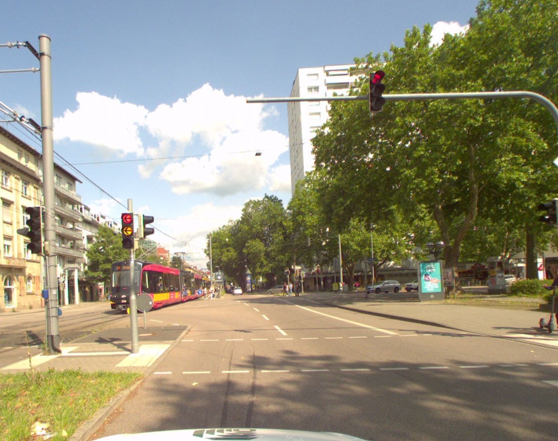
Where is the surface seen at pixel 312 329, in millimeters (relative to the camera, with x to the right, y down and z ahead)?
(1043, 3581, 12751)

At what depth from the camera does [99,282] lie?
6331 cm

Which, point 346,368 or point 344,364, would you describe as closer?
point 346,368

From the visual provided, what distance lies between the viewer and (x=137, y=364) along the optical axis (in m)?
6.88

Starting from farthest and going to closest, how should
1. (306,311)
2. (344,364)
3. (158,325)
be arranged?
(306,311) → (158,325) → (344,364)

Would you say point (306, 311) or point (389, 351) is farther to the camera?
point (306, 311)

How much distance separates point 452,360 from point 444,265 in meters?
17.9

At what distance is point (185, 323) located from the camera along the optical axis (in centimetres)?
1573

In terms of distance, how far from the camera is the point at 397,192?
23639 mm

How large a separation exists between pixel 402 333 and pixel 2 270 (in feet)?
128

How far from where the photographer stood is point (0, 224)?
35432 mm

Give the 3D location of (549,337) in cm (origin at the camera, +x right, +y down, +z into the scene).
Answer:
(631, 280, 1000)

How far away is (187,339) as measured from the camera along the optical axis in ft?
33.5

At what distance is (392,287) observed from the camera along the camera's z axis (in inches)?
1850

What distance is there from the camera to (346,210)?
33.1 m

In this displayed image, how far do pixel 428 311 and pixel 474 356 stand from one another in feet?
33.7

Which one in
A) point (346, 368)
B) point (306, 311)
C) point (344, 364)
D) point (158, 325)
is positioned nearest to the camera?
point (346, 368)

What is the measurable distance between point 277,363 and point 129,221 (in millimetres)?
4473

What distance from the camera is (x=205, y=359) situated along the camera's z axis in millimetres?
7353

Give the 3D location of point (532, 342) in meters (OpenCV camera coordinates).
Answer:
(5.67, 2.80, 9.53)

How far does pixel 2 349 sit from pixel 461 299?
23840 millimetres

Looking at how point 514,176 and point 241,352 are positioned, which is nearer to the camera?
point 241,352

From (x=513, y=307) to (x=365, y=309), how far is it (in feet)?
20.6
